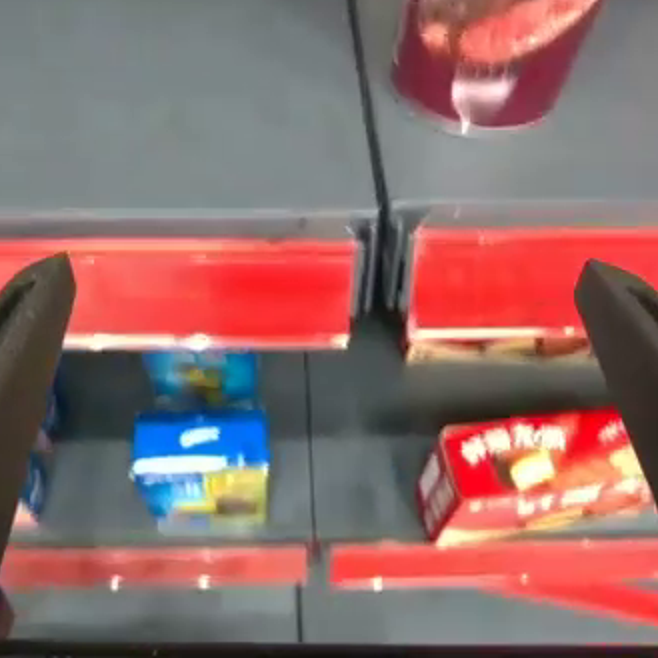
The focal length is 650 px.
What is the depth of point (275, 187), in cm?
22.4
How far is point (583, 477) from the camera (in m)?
0.475
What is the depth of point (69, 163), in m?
0.232
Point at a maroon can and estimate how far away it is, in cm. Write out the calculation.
Position in the image: (497, 21)
Endpoints: (399, 35), (585, 35)
Size in the image = 585 - 399 = 186 px
True size: about 6.1 cm
Distance = focal length * true size / size in the image = 650 * 6.1 / 186 = 21.3 cm
